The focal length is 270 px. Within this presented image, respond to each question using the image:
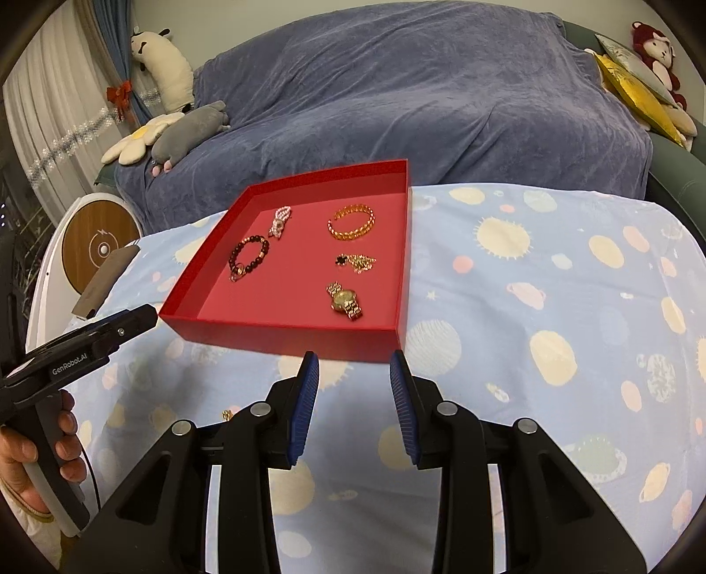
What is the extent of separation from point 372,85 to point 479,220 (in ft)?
2.974

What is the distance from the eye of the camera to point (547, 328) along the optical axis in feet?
0.586

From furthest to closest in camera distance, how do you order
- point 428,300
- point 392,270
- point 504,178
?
point 504,178
point 392,270
point 428,300

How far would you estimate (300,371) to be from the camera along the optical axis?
0.104 meters

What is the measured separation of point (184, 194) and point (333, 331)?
41.38 inches

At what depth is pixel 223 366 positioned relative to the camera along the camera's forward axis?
8.99 inches

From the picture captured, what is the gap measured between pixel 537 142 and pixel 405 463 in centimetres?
82.9

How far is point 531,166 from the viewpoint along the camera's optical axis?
599 mm

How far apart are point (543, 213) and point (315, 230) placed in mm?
291

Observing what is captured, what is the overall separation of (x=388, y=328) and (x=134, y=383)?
1.001 feet

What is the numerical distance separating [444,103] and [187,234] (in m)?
0.755

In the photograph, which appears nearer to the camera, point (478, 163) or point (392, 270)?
point (392, 270)

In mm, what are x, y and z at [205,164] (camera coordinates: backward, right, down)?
(-828, -549, -455)

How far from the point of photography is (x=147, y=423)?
0.194m

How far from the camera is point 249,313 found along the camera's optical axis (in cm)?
26.7

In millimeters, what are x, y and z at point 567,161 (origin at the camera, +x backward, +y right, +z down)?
(-553, 634, -371)

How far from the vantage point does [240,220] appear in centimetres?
35.8

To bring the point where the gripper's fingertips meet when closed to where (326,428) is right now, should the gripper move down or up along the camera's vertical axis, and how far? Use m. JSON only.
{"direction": "down", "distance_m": 0.064}

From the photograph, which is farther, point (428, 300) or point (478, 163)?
point (478, 163)

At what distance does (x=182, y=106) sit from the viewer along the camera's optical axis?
3.922 ft

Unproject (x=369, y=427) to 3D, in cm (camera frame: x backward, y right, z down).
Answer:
(-17.0, 1.1, 9.7)

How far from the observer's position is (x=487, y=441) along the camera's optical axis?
65 millimetres

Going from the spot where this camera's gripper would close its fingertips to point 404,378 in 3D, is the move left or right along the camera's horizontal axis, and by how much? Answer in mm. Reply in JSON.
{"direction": "right", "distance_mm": 18}

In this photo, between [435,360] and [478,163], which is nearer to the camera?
[435,360]

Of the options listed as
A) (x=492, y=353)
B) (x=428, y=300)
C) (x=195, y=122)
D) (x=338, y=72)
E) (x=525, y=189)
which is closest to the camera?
(x=492, y=353)

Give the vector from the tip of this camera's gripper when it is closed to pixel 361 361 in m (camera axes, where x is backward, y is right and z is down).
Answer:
(-0.077, 0.005, 0.022)

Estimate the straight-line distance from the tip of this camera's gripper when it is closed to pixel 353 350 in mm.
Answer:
60
